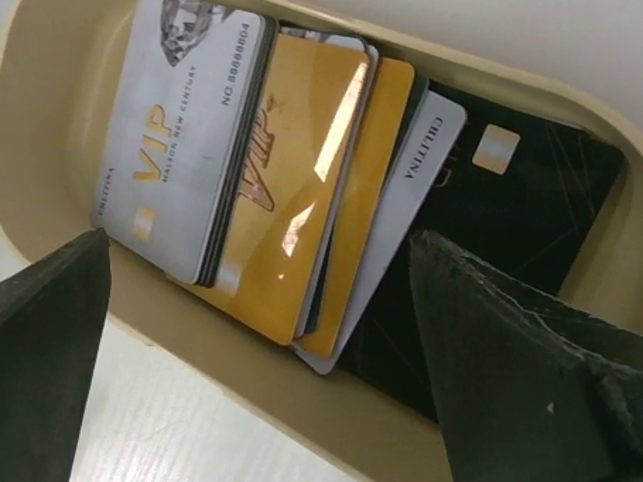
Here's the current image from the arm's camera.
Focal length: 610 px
### For alignment with the white-grey VIP card at pixel (194, 50), is a left correction of the hand required? Reply YES or NO.
YES.

### For alignment with the oval tan tray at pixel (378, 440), is a left correction of the hand required? Reply YES or NO.
NO.

### How far does the arm still need to advance before the fingertips are even with the white-grey VIP card at pixel (194, 50), in mm? A rough figure will do. Write numbers in words.
Sixty-seven millimetres.

